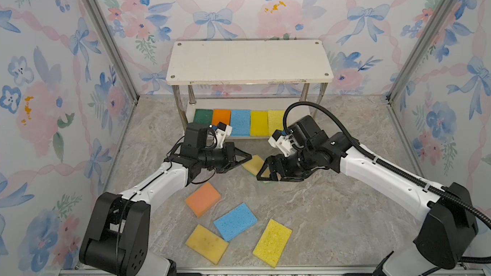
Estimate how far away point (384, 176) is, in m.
0.51
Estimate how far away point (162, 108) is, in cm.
119.3
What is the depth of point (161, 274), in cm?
63.6
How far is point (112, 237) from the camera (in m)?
0.46
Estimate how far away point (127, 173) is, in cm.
99.1
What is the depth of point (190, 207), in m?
0.89
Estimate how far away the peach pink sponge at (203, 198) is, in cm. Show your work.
Actual size ~ 10.3 cm
Edges: (192, 210), (214, 187)
Size in the image = sqrt((214 - 192)**2 + (210 - 187)**2) = 32 px
Focal length ~ 270 px
Depth = focal length * actual size / size in the image = 270 * 10.3 / 32 = 86.9 cm
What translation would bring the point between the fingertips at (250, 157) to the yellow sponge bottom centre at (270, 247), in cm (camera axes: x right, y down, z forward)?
6.3, 27.0, -2.8
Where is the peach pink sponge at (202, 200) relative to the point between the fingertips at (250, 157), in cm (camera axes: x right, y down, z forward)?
-16.0, 15.4, 6.6
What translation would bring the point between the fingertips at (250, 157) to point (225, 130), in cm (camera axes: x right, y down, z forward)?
-7.5, -8.3, -1.7
